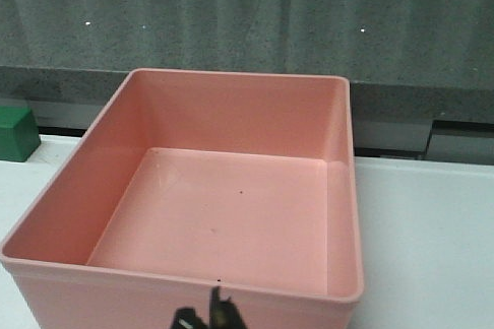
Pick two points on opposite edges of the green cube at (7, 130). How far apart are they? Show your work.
Actual size ~ 7.4 cm
Edges: (0, 105), (17, 161)
Size in pixels = sqrt((17 - 0)**2 + (161 - 105)**2) = 59 px
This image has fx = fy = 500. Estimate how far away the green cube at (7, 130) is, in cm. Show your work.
Distance from the camera = focal length * actual size / size in pixels = 500 * 7.4 / 59 = 62.7 cm
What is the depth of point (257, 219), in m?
0.510
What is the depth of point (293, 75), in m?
0.534
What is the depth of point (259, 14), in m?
0.733
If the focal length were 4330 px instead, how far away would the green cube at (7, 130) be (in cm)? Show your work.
Distance from the camera = focal length * actual size / size in pixels = 4330 * 7.4 / 59 = 543.1 cm
